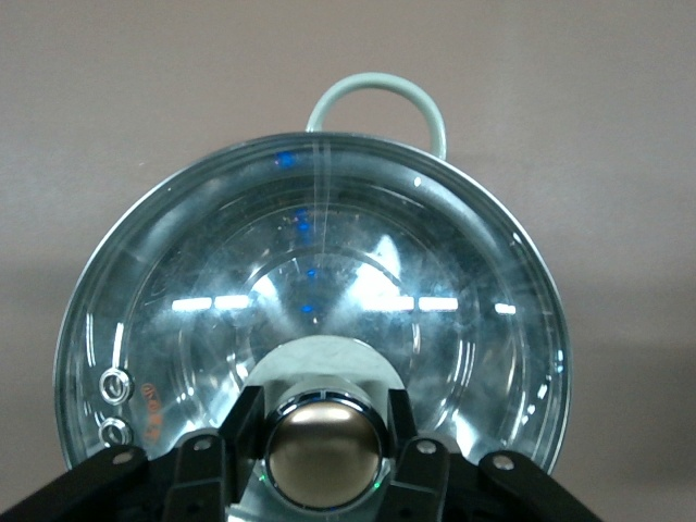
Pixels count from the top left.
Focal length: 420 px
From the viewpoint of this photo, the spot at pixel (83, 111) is three hundred six millimetres away.
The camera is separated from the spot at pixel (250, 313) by two hundred seven millimetres.
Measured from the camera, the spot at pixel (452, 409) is two hundred eight millimetres away.
